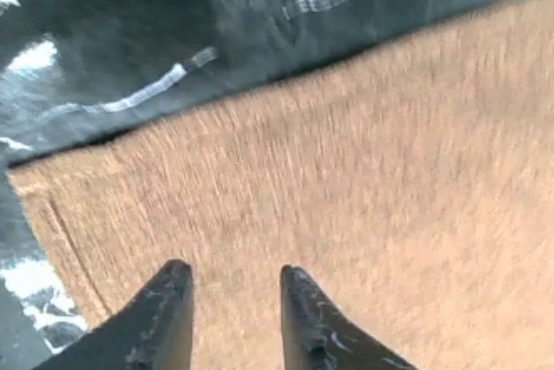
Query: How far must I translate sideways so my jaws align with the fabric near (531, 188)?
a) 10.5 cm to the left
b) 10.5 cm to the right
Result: b
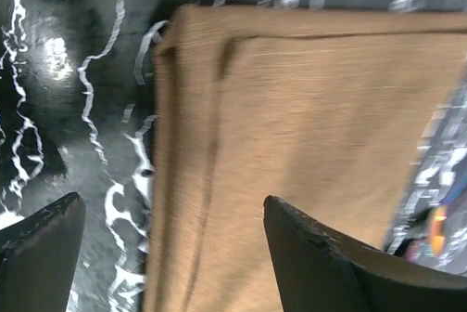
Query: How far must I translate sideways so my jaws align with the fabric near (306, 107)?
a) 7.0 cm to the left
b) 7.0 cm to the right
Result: b
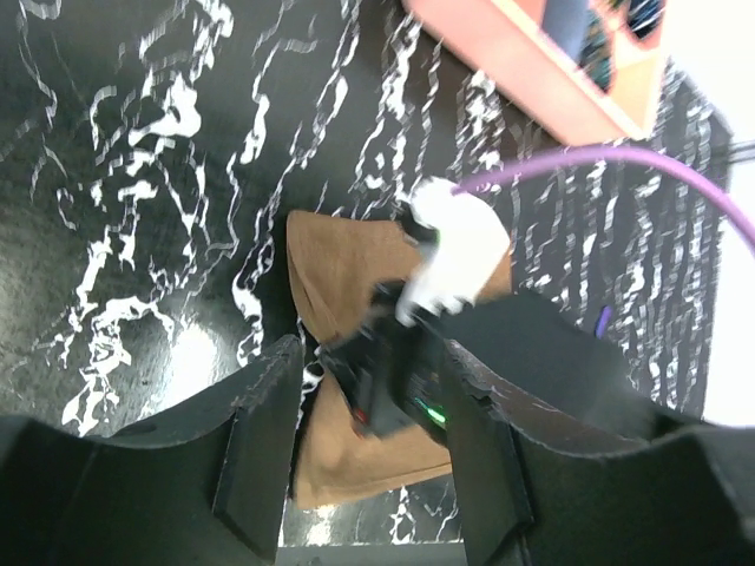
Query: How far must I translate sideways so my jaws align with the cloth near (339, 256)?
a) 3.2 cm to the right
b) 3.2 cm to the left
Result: b
